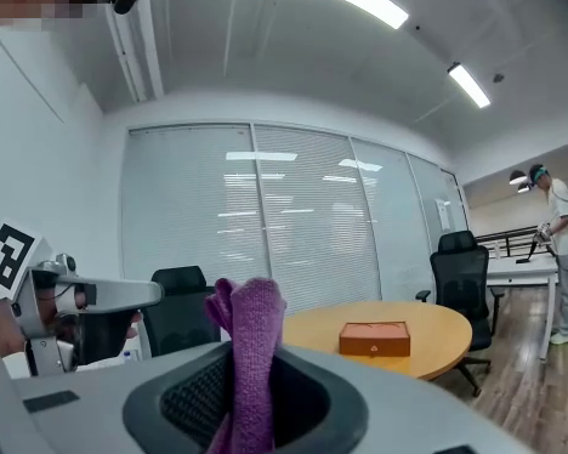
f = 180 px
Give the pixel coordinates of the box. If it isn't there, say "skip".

(374, 340)

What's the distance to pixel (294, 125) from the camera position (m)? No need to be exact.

The depth is 1.8 m.

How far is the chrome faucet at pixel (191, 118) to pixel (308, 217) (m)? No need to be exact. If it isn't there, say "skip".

skip

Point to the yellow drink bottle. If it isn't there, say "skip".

skip

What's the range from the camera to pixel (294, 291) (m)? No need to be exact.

1.4 m.

